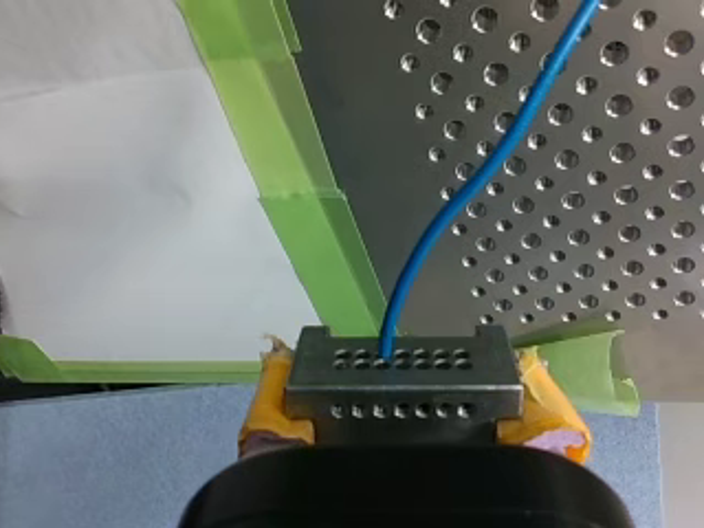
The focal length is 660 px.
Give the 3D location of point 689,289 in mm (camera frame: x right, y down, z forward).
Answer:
(148, 11, 283)

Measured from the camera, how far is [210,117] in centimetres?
29.3

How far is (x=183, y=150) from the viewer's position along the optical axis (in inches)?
12.28

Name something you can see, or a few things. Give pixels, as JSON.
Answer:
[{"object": "blue cable", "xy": [504, 148]}]

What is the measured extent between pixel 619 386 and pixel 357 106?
20.0cm

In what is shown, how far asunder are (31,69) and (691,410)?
468mm

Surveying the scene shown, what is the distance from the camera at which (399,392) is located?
0.366 ft

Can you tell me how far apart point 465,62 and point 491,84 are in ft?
0.042

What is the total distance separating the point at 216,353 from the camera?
0.431m

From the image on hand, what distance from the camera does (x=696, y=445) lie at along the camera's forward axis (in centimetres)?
49.7

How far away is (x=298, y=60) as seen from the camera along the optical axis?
0.259 metres

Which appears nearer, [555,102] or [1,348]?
[555,102]

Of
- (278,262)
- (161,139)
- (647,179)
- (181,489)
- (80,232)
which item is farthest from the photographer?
(181,489)

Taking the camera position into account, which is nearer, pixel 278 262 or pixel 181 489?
pixel 278 262

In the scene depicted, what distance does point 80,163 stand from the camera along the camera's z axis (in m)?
0.342

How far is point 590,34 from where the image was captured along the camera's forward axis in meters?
0.220

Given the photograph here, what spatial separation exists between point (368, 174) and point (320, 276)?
2.99 inches

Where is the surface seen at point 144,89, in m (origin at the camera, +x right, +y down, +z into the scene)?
(-0.089, -0.075, 0.294)
